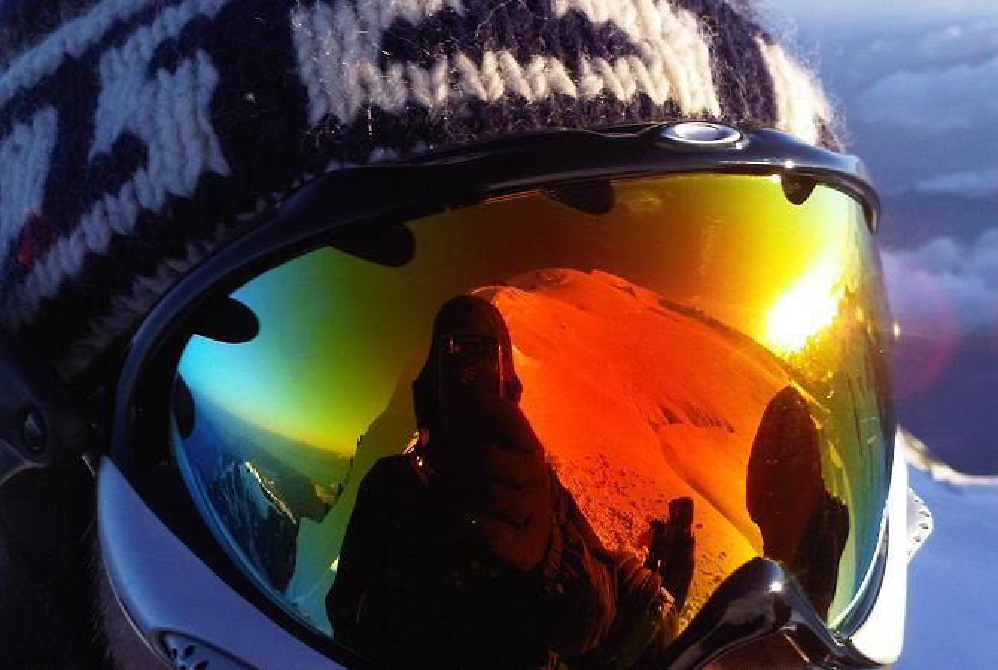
### Along the viewing direction, how far away is the mirrored lens at <553, 425> (cm)?
34.6

